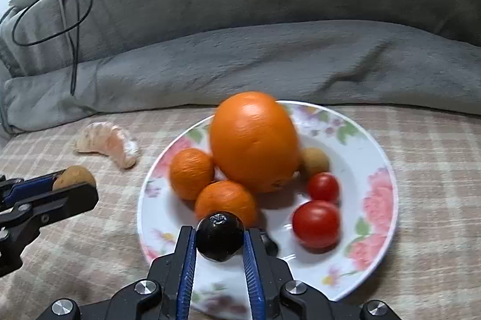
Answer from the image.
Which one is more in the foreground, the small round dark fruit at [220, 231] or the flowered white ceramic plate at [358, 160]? the small round dark fruit
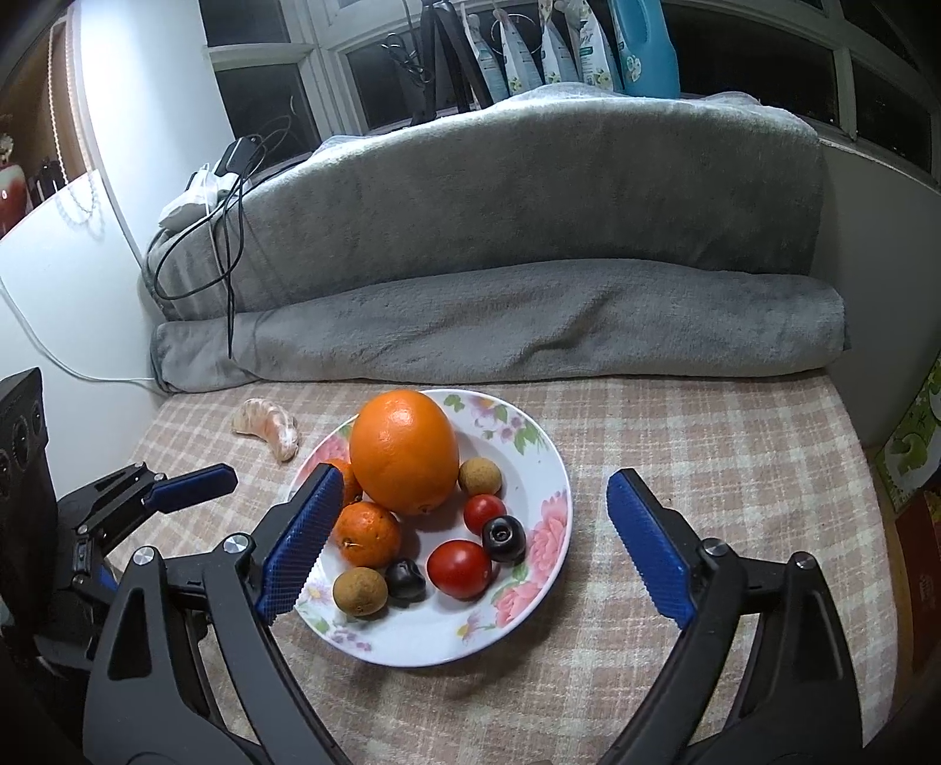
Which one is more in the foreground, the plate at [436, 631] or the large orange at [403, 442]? the plate
